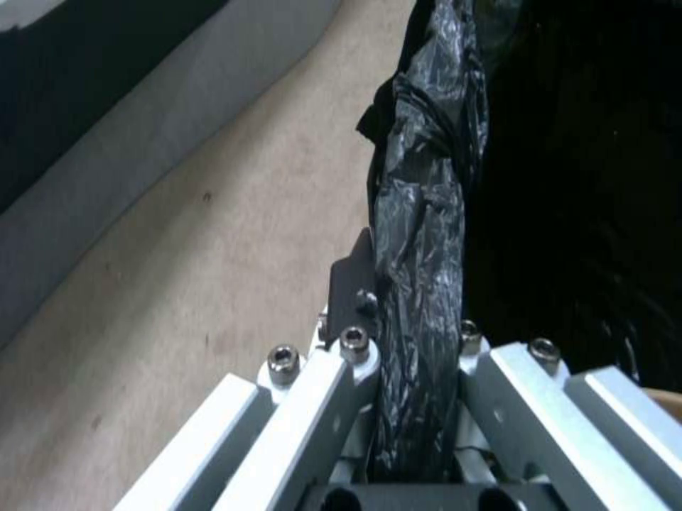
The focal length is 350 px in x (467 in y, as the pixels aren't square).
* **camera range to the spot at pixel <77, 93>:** 50.2 cm.
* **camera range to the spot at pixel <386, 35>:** 85.2 cm.
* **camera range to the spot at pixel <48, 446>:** 45.7 cm.
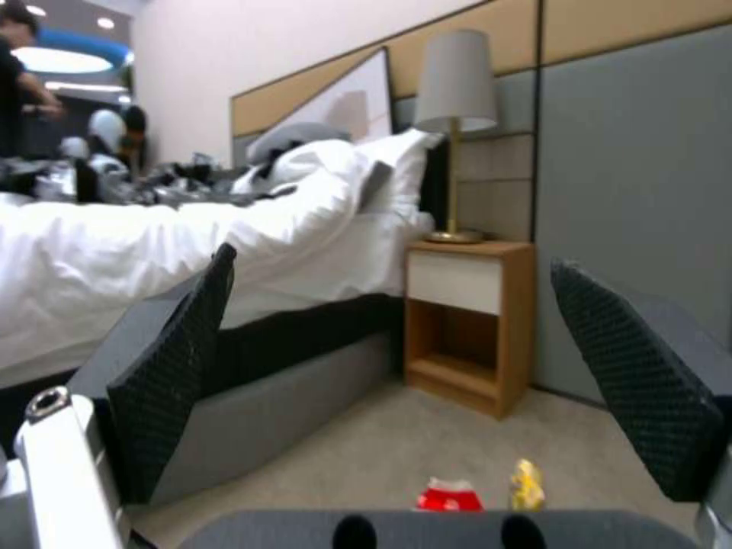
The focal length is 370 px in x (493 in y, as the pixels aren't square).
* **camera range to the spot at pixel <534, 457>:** 102.9 cm.
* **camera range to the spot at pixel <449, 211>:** 135.5 cm.
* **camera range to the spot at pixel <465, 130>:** 142.2 cm.
